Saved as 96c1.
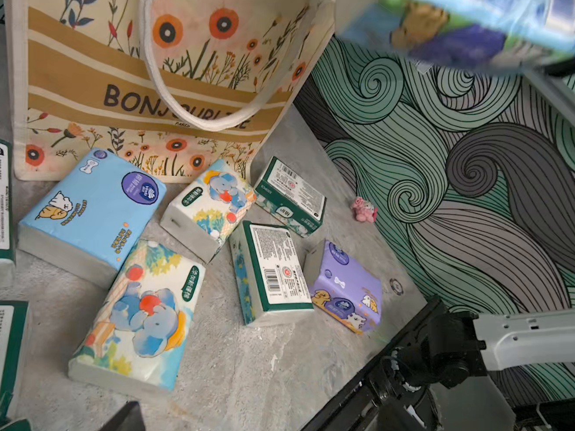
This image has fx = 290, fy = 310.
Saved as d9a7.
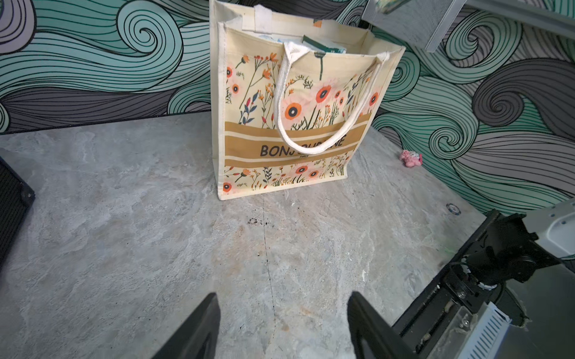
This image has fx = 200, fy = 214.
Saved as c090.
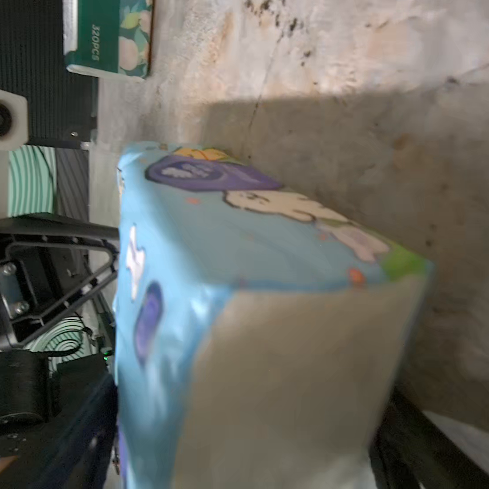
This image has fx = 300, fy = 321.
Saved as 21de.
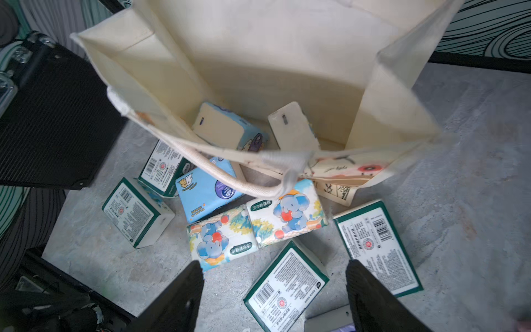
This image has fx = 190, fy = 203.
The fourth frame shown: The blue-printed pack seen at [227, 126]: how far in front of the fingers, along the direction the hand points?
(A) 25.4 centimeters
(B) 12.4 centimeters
A
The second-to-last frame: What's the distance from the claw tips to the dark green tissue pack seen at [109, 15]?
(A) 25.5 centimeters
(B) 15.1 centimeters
A
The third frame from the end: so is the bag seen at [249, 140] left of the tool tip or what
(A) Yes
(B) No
A
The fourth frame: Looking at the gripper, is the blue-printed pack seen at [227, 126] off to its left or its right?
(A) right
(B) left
B
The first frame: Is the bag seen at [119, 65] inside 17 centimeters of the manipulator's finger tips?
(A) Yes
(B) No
B
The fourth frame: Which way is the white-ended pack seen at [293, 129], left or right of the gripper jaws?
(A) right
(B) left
A
